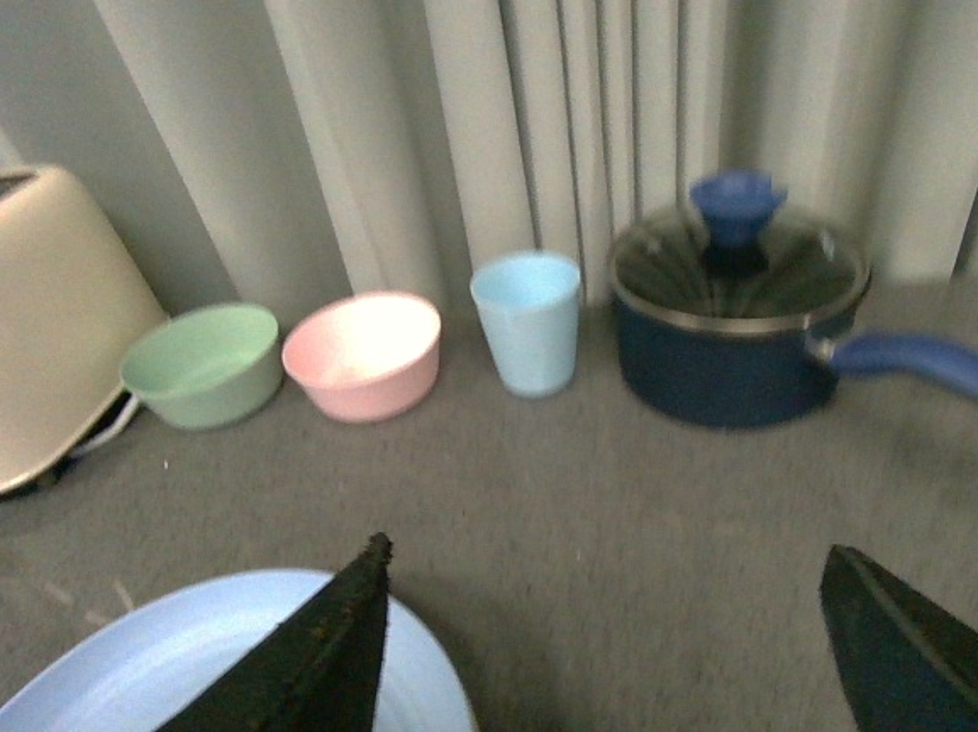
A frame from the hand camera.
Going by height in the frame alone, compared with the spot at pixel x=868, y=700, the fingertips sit higher.
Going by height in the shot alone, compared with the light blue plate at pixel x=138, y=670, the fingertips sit higher.
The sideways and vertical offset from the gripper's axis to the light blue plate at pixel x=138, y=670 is 0.204 meters left and 0.199 meters down.
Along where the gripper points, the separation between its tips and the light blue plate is 0.142 meters.
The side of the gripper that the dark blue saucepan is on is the right.
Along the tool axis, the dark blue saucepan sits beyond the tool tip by 0.285 meters.
